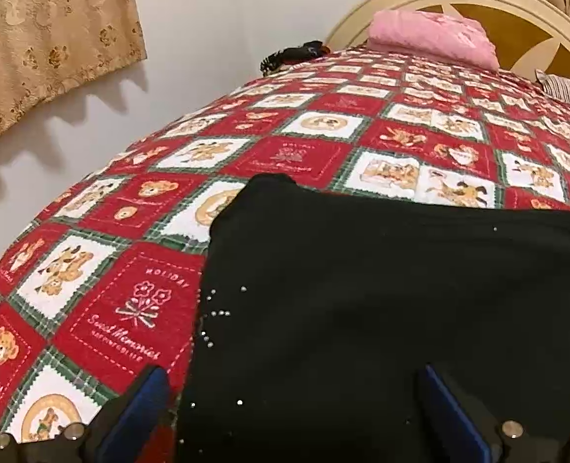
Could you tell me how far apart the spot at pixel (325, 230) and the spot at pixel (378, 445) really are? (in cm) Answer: 9.1 cm.
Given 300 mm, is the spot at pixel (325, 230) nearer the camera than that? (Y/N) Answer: Y.
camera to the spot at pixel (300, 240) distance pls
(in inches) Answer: 5.1 in.
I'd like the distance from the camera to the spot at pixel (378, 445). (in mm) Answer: 73 mm.
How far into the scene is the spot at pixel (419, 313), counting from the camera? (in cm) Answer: 10.3 cm.
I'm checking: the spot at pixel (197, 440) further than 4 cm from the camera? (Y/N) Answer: Y.
